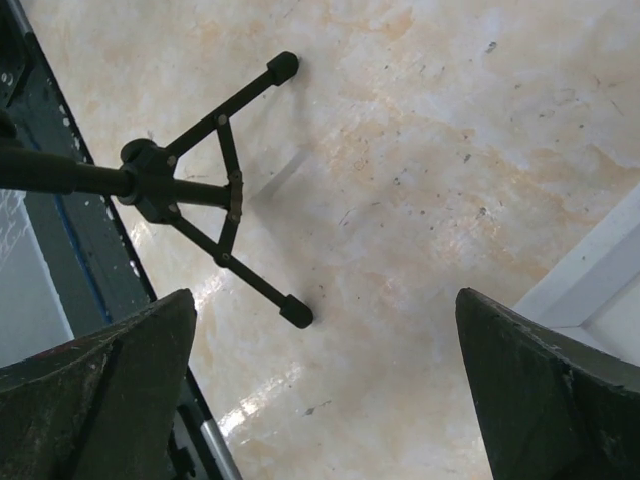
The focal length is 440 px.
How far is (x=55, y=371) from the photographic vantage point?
82 millimetres

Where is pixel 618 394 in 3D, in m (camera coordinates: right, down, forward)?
(0.047, 0.024, 0.066)

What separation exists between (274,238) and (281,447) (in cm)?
14.1

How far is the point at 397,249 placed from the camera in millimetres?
246

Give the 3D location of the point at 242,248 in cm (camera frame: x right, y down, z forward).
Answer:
(-5.5, 0.6, 31.3)

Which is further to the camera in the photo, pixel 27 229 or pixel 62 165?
pixel 27 229

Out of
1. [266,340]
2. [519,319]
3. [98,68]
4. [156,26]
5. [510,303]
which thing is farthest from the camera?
[98,68]

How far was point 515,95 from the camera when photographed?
21.0 centimetres

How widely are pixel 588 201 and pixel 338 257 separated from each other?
137 millimetres

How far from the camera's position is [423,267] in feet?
0.777

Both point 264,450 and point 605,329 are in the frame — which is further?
point 264,450

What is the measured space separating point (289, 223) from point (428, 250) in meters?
0.097

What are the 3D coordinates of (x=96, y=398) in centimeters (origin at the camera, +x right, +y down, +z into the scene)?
(-4.5, 3.2, 8.8)

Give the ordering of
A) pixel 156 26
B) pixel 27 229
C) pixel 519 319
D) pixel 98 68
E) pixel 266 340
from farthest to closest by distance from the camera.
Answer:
pixel 27 229 → pixel 98 68 → pixel 156 26 → pixel 266 340 → pixel 519 319

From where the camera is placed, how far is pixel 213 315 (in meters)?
0.329

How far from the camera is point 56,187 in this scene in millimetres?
202

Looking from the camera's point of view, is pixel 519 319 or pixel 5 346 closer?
pixel 519 319

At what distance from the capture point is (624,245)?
184mm

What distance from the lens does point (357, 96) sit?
26.1 centimetres

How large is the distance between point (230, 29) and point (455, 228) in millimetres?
224

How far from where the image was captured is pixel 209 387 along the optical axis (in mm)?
331

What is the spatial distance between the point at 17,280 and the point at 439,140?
0.497m

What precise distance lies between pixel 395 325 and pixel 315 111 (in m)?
0.142
